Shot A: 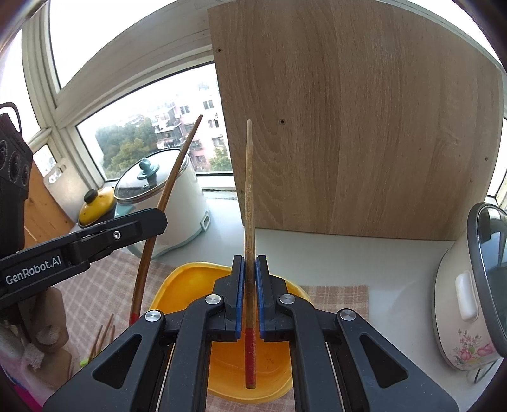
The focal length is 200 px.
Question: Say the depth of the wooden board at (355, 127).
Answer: ~226 mm

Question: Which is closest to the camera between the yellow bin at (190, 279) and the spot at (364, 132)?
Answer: the yellow bin at (190, 279)

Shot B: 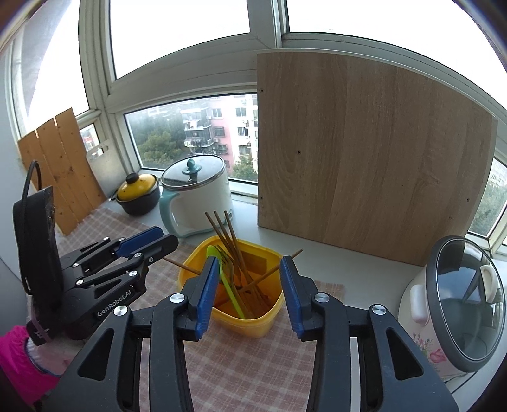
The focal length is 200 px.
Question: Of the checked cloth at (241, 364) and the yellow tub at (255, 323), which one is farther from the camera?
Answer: the checked cloth

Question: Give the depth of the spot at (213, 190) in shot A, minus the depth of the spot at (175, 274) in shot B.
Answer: 97 mm

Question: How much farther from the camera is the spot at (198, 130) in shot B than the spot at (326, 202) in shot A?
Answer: 267 mm

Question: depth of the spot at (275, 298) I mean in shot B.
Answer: ~318 mm

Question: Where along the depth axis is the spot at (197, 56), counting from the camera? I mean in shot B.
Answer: ~353 mm

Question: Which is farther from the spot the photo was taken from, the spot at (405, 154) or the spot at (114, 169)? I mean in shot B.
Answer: the spot at (114, 169)

